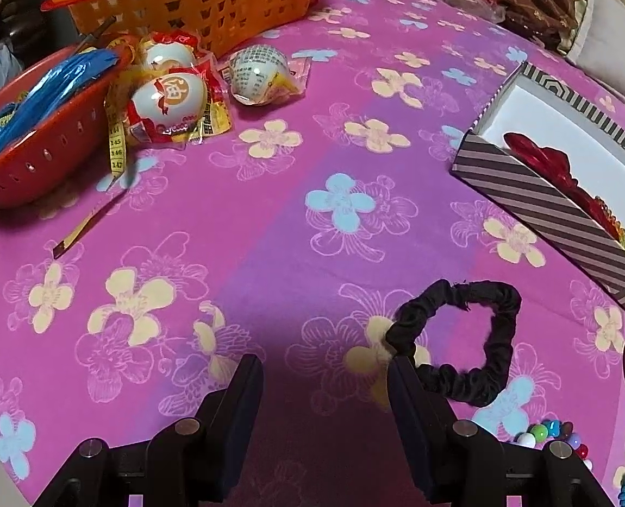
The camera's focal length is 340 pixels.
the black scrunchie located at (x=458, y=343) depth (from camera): 14 centimeters
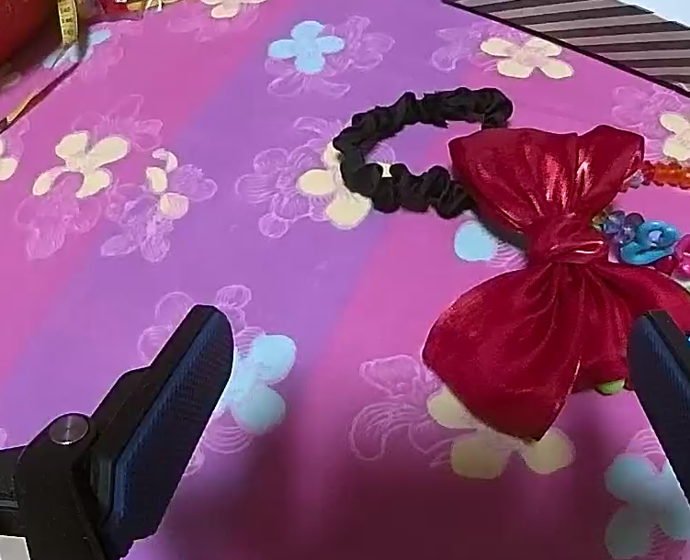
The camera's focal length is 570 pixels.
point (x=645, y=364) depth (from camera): 10 centimeters
